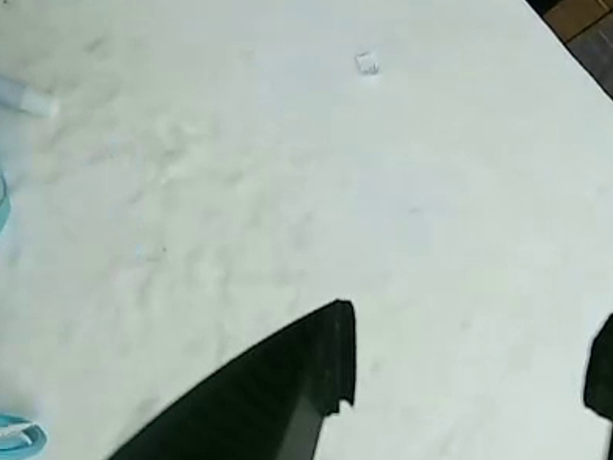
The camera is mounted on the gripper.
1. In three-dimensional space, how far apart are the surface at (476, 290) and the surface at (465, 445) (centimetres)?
9.1 cm
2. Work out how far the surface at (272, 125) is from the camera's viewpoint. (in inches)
15.9 in
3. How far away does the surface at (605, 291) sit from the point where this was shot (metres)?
0.458 m
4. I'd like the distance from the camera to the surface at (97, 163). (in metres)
0.365 m
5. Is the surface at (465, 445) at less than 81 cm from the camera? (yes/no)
yes
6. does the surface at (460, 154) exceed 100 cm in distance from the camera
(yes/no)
no
